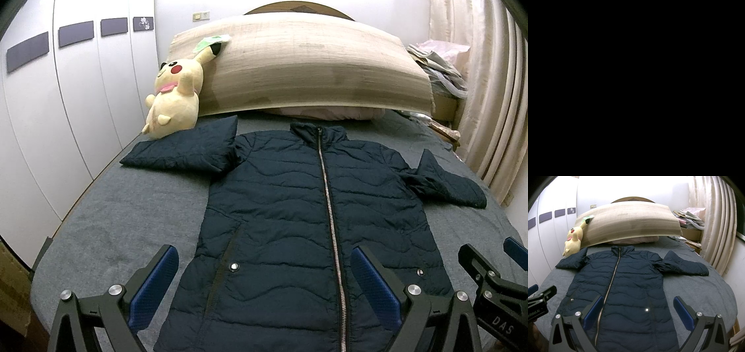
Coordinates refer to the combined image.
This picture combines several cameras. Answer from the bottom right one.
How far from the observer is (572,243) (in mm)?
506

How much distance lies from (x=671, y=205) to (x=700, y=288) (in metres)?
1.933

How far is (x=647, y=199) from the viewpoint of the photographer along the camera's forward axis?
50.83 inches

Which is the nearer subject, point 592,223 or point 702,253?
point 592,223

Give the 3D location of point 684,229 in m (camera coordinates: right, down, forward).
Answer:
(0.798, -0.713, 1.149)

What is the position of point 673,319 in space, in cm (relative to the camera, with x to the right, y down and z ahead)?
(12.9, 17.5, 24.3)

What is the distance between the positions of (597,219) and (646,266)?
2.139ft

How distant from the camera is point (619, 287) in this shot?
1.126 ft

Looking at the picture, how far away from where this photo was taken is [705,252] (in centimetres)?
106.4

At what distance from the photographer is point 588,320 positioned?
66 millimetres

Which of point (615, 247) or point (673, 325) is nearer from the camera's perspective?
point (673, 325)

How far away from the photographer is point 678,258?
1.607ft

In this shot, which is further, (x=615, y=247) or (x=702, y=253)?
(x=702, y=253)

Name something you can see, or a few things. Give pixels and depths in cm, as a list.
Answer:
- grey bed (697, 291): 34.0 cm
- yellow plush toy (572, 239): 50.5 cm
- dark navy quilted jacket (626, 284): 36.0 cm
- big beige pillow (630, 222): 60.2 cm

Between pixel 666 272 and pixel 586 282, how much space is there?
41.7cm

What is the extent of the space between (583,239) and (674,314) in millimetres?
925

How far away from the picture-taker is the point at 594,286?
0.335 m

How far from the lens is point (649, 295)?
1.051ft
